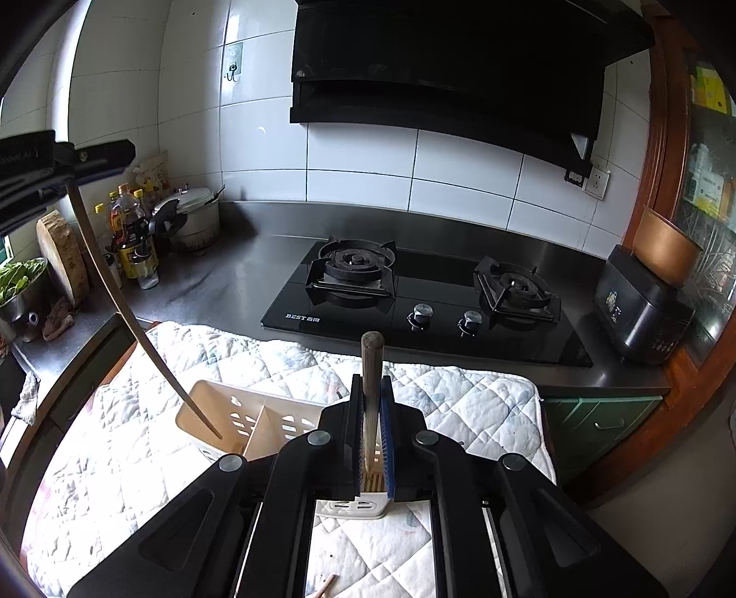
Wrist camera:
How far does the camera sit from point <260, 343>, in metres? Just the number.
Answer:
0.475
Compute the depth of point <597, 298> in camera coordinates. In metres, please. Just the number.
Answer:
0.617
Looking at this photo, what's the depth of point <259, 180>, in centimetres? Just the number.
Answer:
83.4
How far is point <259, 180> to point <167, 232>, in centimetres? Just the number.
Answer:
35.9
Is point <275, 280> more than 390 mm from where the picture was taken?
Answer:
Yep.
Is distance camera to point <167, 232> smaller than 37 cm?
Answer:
Nope.
